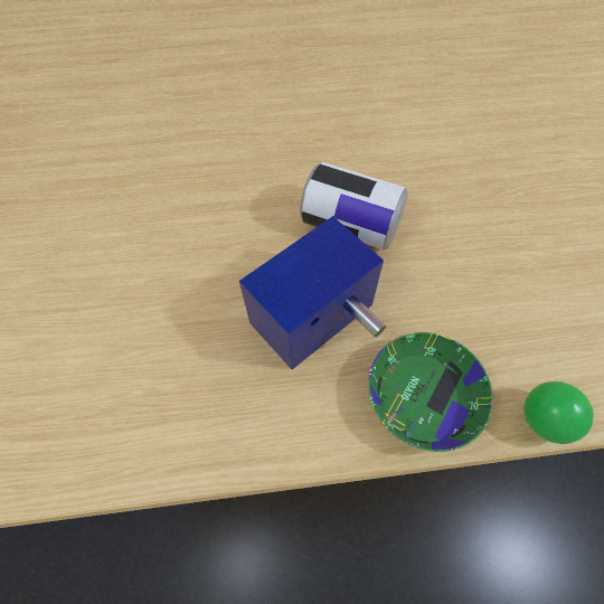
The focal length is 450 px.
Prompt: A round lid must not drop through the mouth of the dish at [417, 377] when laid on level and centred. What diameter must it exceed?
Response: Roughly 114 mm.

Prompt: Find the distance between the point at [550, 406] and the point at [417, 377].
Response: Roughly 121 mm.

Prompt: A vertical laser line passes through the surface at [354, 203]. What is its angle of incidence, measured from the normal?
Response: Roughly 36°.

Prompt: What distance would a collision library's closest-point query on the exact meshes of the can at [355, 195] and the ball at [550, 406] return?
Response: Roughly 208 mm.

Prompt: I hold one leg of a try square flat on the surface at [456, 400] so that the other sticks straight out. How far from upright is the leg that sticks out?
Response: Roughly 0°.

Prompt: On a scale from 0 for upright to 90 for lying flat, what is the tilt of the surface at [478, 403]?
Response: Roughly 29°.

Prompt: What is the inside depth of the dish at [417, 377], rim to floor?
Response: Roughly 26 mm.

